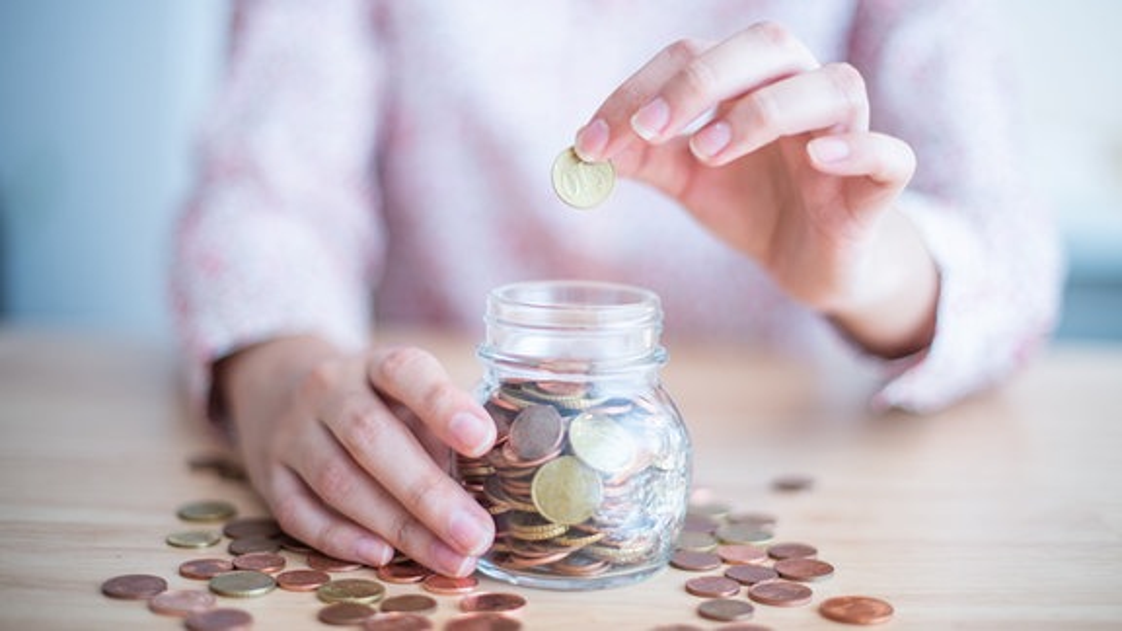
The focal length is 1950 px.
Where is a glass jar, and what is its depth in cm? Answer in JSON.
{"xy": [579, 437], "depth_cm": 56.0}
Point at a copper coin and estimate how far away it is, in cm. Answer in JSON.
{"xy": [182, 602], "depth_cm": 55.3}
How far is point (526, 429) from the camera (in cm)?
56.3
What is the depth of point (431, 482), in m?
0.582
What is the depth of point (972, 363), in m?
0.795
